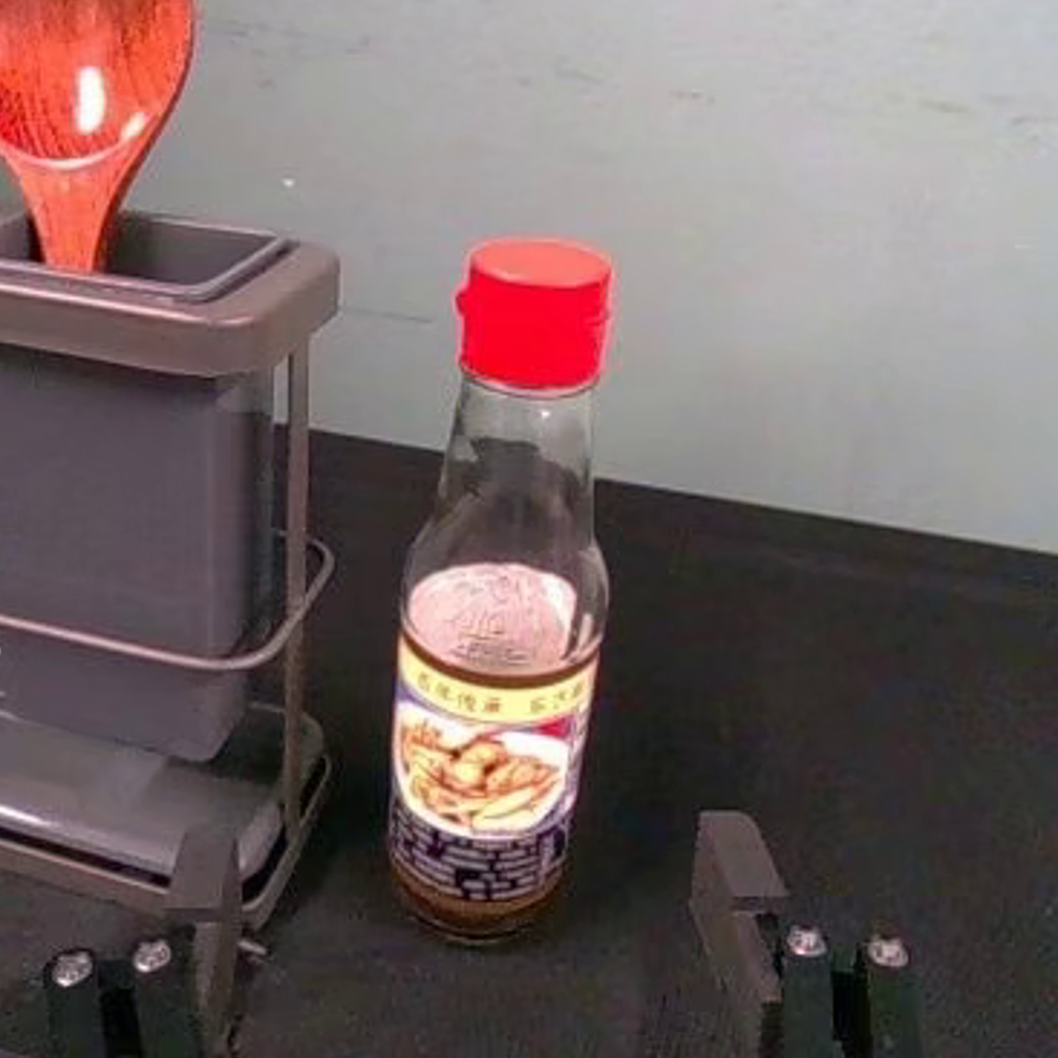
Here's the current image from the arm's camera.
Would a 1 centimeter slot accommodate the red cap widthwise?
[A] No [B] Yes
A
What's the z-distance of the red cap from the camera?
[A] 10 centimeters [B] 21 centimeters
B
